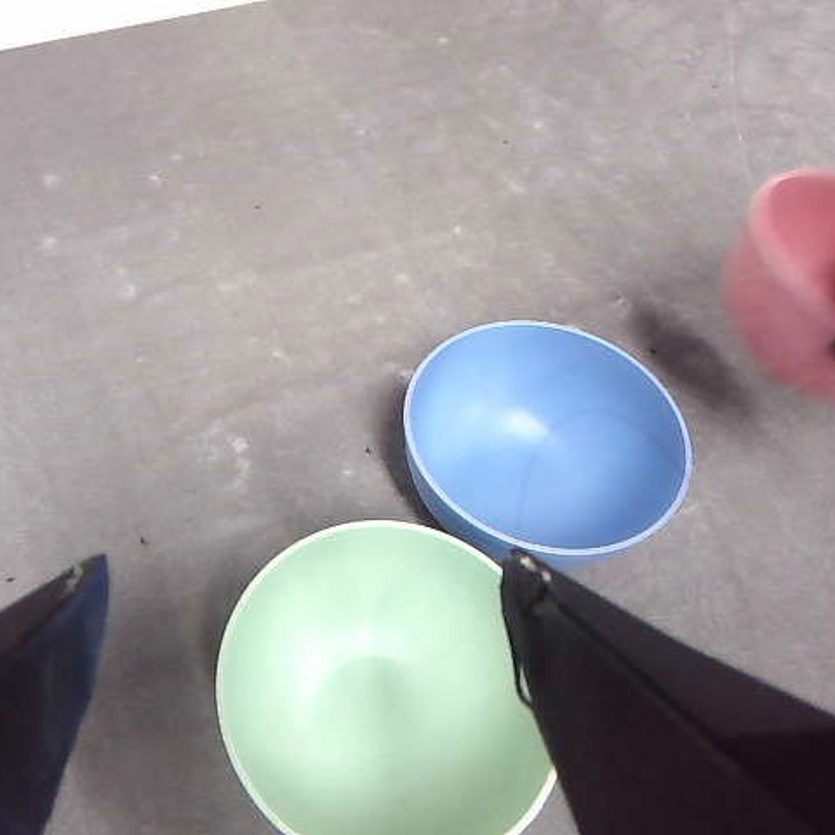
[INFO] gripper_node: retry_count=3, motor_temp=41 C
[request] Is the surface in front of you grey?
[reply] Yes, the surface is grey.
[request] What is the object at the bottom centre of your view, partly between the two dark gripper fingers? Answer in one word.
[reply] Bowl
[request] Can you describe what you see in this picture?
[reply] Green, blue and pinkish-red bowls are on or above a scuffed grey surface, with two dark gripper fingers reaching in from the bottom corners.
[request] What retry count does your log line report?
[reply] 3 retries
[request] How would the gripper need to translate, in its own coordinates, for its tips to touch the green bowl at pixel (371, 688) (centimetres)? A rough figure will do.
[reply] right by 3; down by 19; forward by 21
